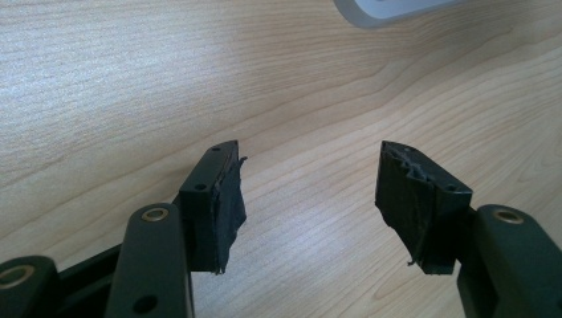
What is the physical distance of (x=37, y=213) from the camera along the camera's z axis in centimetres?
9.4

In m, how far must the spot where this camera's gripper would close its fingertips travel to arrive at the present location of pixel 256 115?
0.038

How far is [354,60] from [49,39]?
0.434ft

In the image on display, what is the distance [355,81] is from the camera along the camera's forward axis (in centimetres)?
15.6

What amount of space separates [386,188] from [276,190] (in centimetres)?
5.3

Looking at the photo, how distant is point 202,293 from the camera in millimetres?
121

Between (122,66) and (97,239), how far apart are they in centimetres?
6.3

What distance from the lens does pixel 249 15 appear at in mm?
126

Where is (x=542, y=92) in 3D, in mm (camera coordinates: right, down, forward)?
(245, -62, 265)

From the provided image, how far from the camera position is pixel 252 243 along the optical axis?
131 millimetres

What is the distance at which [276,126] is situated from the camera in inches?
5.29

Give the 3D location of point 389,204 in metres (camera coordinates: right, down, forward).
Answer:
(0.037, 0.016, 0.098)

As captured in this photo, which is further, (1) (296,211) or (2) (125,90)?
(1) (296,211)

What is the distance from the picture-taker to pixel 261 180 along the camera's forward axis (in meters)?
0.132

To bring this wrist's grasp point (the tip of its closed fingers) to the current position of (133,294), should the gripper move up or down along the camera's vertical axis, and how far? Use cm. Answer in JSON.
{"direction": "down", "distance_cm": 1.7}

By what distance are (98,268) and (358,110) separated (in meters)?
0.136

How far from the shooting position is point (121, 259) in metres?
0.056

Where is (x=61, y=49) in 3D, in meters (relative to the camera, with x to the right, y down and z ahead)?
(-0.073, -0.036, 0.095)

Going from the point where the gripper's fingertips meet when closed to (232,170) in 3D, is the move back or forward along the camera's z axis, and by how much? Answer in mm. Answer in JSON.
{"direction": "back", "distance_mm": 20}

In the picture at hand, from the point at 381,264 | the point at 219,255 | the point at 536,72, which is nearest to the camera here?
the point at 219,255

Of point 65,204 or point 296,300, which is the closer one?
point 65,204

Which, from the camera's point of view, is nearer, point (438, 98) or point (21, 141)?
point (21, 141)

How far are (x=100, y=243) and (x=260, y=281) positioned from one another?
7.0cm

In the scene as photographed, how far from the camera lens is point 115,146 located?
0.341ft

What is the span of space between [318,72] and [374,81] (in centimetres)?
3.9

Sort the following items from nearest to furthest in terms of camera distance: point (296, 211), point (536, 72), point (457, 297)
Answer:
point (296, 211)
point (457, 297)
point (536, 72)

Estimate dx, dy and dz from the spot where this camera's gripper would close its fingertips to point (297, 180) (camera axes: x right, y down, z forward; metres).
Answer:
(-0.002, 0.004, 0.029)
